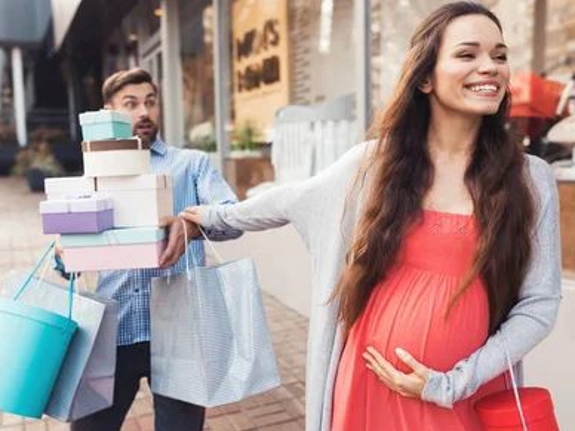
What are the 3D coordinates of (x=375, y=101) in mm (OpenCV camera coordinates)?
(683, -884, 4937)

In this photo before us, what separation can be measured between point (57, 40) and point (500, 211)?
17618 millimetres

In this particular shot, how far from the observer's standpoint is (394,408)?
4.93ft

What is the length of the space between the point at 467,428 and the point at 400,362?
0.22 meters

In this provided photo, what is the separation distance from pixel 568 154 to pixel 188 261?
2667 millimetres

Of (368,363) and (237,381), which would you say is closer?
(368,363)

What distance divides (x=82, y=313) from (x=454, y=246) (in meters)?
1.19

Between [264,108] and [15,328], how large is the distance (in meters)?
5.28

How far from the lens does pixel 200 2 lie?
8130mm

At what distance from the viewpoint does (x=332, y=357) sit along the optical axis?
5.33 feet

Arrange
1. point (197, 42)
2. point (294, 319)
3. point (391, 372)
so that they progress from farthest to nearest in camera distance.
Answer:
point (197, 42) → point (294, 319) → point (391, 372)

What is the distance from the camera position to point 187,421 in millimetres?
2232

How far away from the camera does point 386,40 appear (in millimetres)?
5264

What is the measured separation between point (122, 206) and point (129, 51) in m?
12.3

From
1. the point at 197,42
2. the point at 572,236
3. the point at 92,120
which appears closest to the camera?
the point at 92,120

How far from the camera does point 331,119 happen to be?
5438 millimetres

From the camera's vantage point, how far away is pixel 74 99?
21.6 m

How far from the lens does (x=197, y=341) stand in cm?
195

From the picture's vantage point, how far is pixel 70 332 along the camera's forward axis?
190 cm

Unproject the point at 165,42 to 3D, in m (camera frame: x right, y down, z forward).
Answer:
(-1.77, -2.50, 9.24)

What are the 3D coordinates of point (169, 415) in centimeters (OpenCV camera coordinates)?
(-41, 70, 222)

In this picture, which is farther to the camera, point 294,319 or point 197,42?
point 197,42
